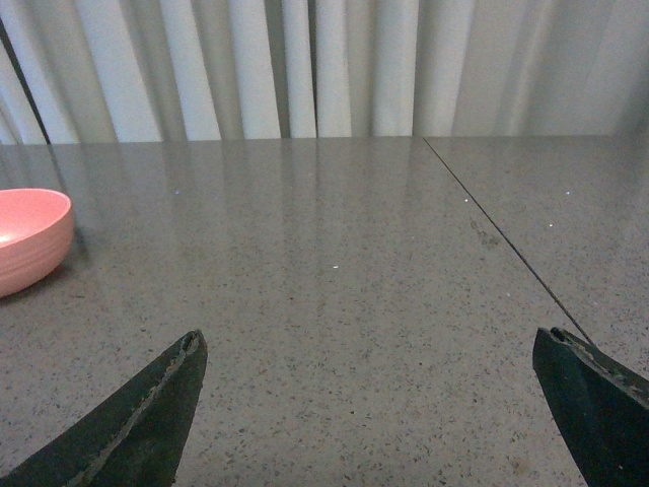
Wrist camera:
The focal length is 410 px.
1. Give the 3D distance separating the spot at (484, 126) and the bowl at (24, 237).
distance from the spot at (484, 126) to the bowl at (24, 237) is roughly 0.713 m
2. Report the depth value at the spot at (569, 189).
The camera sees the spot at (569, 189) at a depth of 0.500 m.
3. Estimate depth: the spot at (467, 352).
The spot at (467, 352) appears at a camera distance of 0.262 m.
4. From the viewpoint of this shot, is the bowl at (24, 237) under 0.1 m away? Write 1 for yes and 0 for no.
0
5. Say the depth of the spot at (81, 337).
From where the picture was taken, the spot at (81, 337) is about 0.281 m away.
